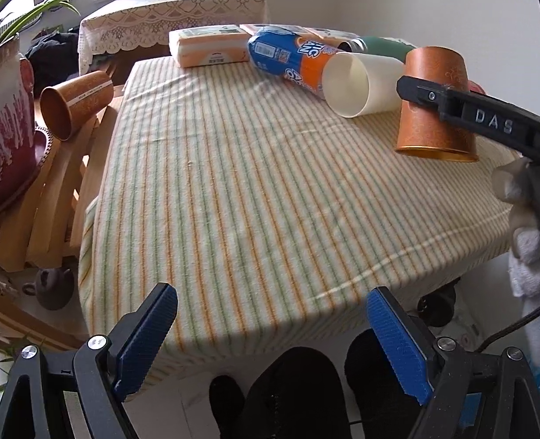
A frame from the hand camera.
* **the spot at (51, 267) camera distance (centimetres):** 17.9
* **distance the spot at (158, 427) to the spot at (250, 287) (centimetres):** 79.3
* **the spot at (51, 267) → the spot at (105, 244) length (centimetres):** 9.4
* **the spot at (394, 185) ↔ the spot at (381, 101) distance (centimetres):** 9.8
